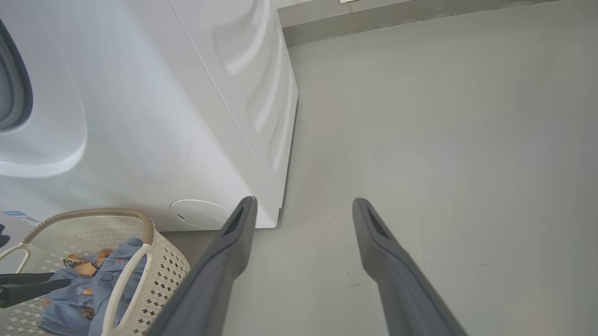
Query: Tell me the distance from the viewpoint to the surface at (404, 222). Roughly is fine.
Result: The camera is 39 centimetres from the surface at (404, 222).
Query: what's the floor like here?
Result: It's a plain, smooth grey floor.
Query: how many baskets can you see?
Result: There is one basket.
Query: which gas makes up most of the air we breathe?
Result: Nitrogen
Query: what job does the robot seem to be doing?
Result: Handling laundry
